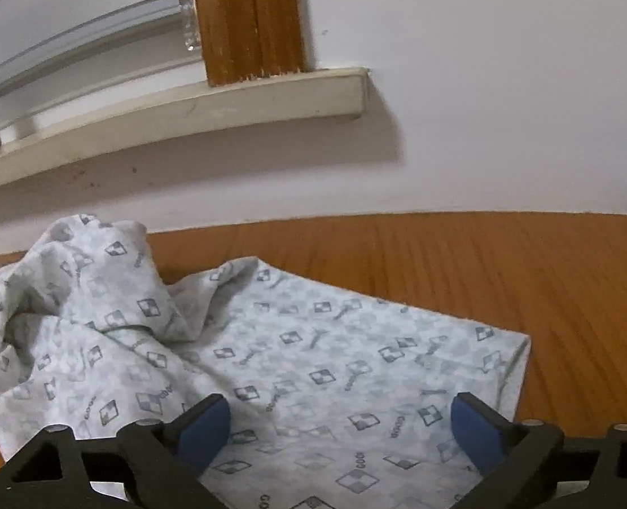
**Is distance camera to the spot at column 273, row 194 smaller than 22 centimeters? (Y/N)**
N

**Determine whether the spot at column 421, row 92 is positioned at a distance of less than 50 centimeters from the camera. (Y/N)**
Y

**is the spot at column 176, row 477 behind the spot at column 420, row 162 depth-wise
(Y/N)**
N

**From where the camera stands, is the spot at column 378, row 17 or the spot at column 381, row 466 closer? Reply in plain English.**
Between the spot at column 378, row 17 and the spot at column 381, row 466, the one more in the foreground is the spot at column 381, row 466.

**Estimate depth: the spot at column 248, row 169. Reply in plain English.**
In camera coordinates, the spot at column 248, row 169 has a depth of 32.7 centimeters.

